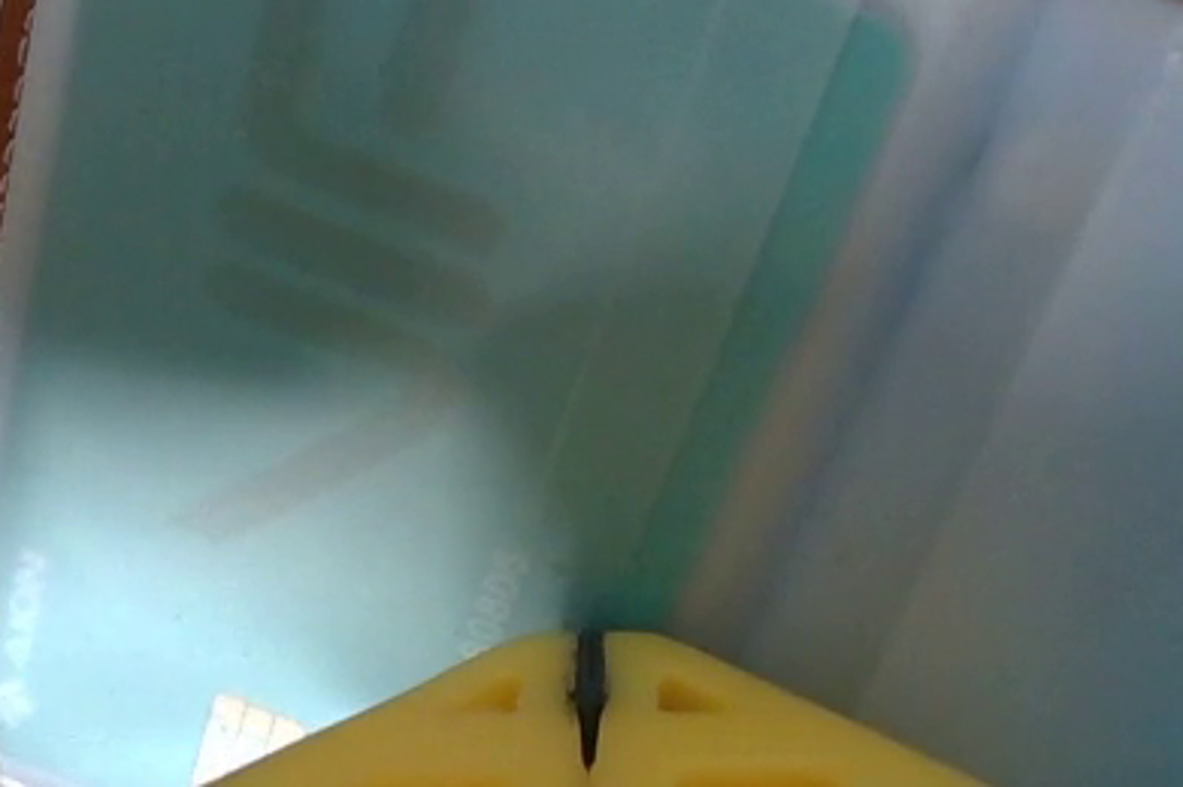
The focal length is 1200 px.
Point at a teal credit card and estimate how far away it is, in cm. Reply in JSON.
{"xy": [455, 183], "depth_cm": 8.1}
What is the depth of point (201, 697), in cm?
9.9
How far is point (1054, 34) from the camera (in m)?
0.067
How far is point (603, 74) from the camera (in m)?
0.076
